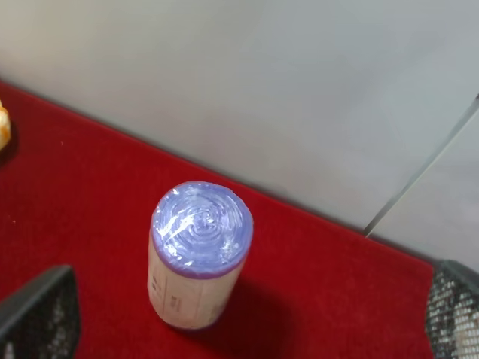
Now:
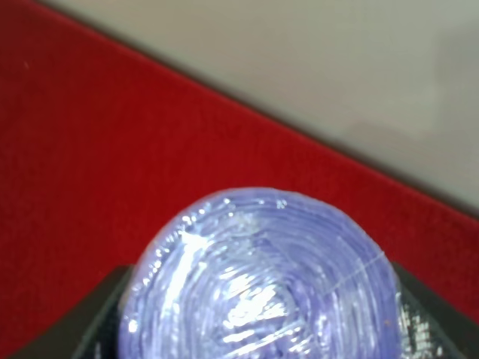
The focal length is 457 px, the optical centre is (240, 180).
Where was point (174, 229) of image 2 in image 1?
[169, 192]
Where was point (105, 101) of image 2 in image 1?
[118, 172]
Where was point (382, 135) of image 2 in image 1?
[272, 188]
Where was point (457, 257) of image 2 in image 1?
[313, 249]
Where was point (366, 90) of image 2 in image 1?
[258, 162]
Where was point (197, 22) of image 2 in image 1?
[169, 130]
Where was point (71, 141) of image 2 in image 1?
[100, 192]
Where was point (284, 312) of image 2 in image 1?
[208, 215]
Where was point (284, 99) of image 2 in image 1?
[218, 171]
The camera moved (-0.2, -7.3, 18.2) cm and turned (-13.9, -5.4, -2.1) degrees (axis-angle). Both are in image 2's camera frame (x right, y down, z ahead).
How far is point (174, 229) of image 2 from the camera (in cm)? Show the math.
Same point in image 1: (169, 192)
Lens distortion: small
Corrected for the turn = (169, 192) rotated by (13.9, 5.4, 2.1) degrees = (213, 78)
Parallax in y = 78 − 229 = -151 px
Pixels from centre = 78 − 180 = -102 px
Depth = (focal length × move down − pixels from centre × move ahead) ÷ parallax = (457 × (-7.3) − (-102) × 18.2) ÷ (-151) = (-3336.1 − (-1856.4)) ÷ (-151) = -1479.7 ÷ (-151) = 9.8 cm
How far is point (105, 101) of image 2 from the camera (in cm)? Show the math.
Same point in image 1: (118, 172)
Lens distortion: small
Corrected for the turn = (118, 172) rotated by (13.9, 5.4, 2.1) degrees = (162, 56)
Parallax in x = 162 − 105 = 57 px
Pixels from centre = 162 − 240 = -78 px
Depth = (focal length × move right − pixels from centre × move ahead) ÷ parallax = (457 × (-0.2) − (-78) × 18.2) ÷ 57 = (-91.4 − (-1419.6)) ÷ 57 = 1328.2 ÷ 57 = 23.3 cm
